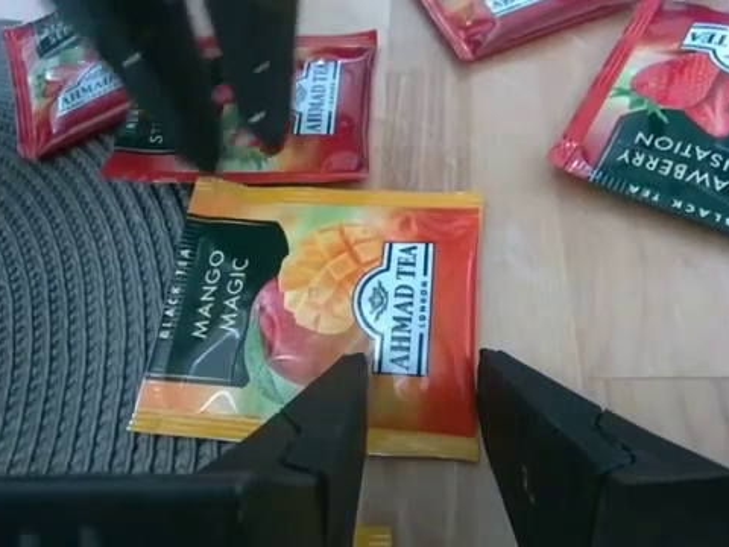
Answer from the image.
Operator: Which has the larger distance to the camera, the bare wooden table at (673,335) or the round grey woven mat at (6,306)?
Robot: The more distant is the round grey woven mat.
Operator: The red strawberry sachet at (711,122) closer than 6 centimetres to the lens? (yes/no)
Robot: No.
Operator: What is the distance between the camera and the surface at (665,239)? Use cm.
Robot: Around 12.2 centimetres.
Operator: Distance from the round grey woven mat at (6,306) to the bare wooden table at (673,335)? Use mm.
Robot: 174 millimetres or so.
